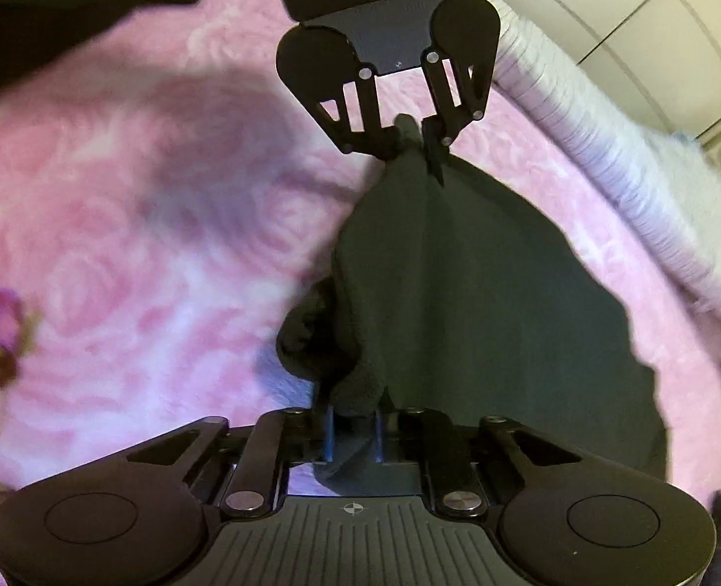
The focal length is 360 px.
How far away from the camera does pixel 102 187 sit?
15.0cm

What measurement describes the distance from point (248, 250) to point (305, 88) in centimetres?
9.7

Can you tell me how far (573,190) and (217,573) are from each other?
57.4 centimetres

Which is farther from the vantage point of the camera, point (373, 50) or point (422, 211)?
point (422, 211)

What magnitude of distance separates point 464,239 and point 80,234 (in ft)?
0.81

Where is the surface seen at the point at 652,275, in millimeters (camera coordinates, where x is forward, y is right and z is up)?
(532, 565, 36)

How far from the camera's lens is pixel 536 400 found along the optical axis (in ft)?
0.70

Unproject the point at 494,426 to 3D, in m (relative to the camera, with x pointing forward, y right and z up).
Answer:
(0.082, 0.034, -0.033)

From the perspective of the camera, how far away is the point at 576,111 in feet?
1.54

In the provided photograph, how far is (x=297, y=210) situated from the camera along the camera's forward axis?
205 millimetres

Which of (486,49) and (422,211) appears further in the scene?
(422,211)

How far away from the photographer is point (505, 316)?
23.7 centimetres

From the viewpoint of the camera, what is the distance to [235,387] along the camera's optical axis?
5.69 inches

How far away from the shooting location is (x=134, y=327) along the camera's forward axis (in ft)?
0.43

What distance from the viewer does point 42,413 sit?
96mm

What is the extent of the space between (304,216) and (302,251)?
25 millimetres

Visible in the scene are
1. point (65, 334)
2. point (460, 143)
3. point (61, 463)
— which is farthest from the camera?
point (460, 143)

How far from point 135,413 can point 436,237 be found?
0.21 metres

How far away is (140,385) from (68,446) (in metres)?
0.04

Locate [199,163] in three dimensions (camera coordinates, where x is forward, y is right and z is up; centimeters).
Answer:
(18.7, -9.3, 7.6)

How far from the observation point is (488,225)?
0.27 m

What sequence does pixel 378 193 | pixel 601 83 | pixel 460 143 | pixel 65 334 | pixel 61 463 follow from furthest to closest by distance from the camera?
pixel 601 83 > pixel 460 143 > pixel 378 193 > pixel 65 334 > pixel 61 463

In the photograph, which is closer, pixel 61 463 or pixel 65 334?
pixel 61 463
